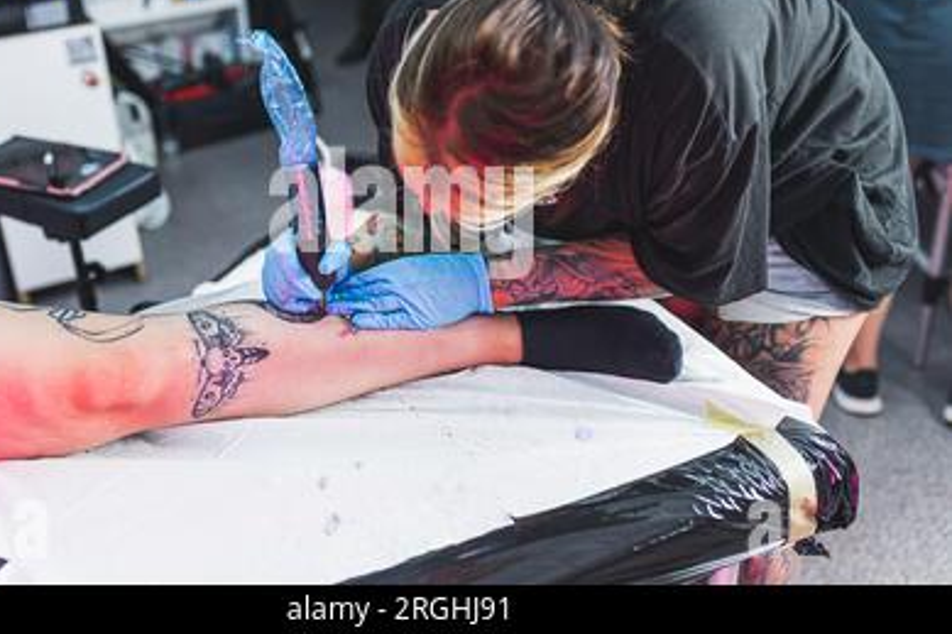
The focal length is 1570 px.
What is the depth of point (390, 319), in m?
1.709
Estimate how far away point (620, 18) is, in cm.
143.5
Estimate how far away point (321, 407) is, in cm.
171.5
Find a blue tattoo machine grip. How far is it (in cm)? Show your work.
Position in the image: (294, 150)
Opposite edges: (270, 35), (326, 290)
Size in pixels = √((326 - 270)² + (290 - 35)²) = 261 px
True size ≈ 26.3 cm
Depth = focal length · true size / size in pixels = 1570 · 26.3 / 261 = 158.2 cm
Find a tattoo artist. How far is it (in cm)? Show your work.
Position in the image: (642, 133)
Opposite edges: (373, 55), (911, 211)
Size in pixels = √((911 - 373)² + (211 - 55)²) = 560 px
True size ≈ 53.7 cm
Depth = focal length · true size / size in pixels = 1570 · 53.7 / 560 = 150.6 cm
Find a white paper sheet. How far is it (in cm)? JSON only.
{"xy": [348, 471], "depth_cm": 160.1}
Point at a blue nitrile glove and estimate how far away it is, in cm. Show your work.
Position in the image: (414, 292)
Opposite edges: (329, 304), (488, 282)
Size in pixels = √((488 - 329)² + (304 - 282)²) = 161 px
True size ≈ 17.5 cm
Depth = focal length · true size / size in pixels = 1570 · 17.5 / 161 = 170.7 cm
